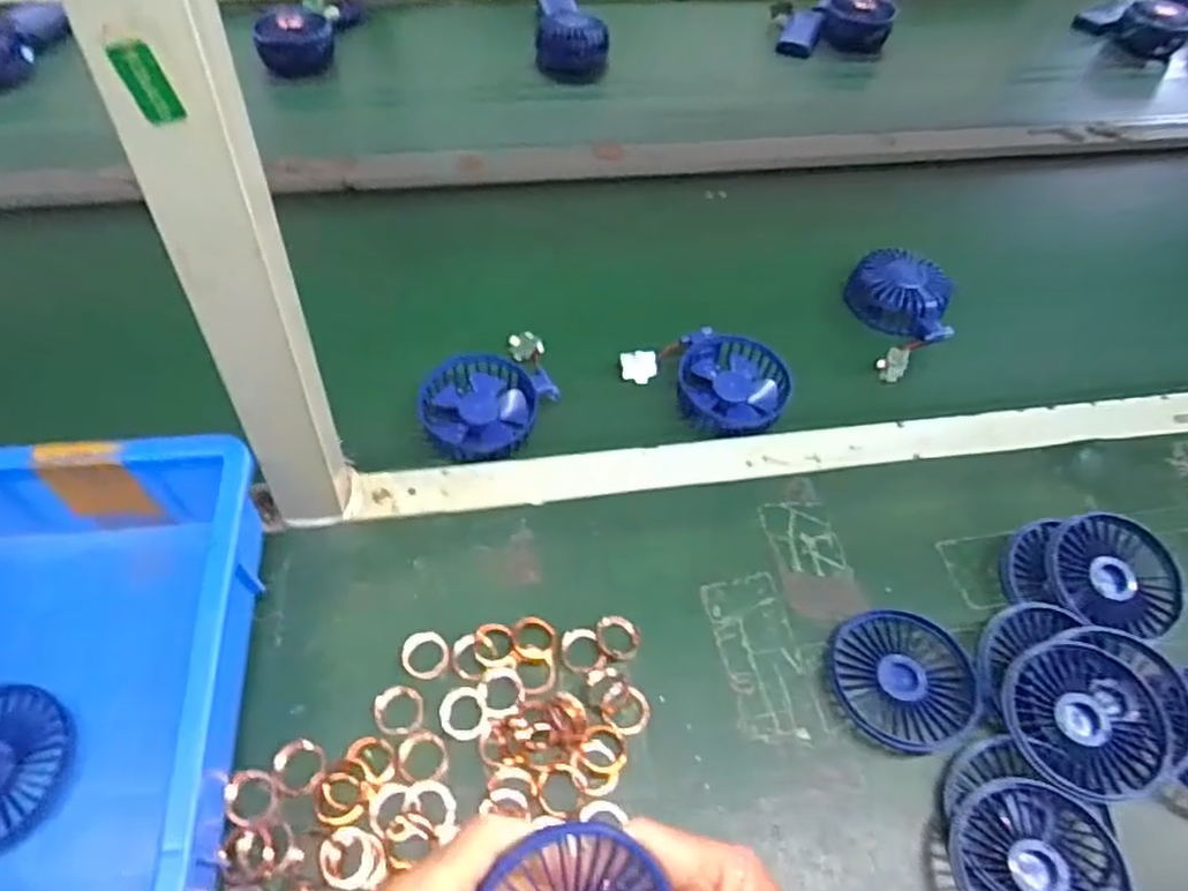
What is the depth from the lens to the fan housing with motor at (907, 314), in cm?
68.7
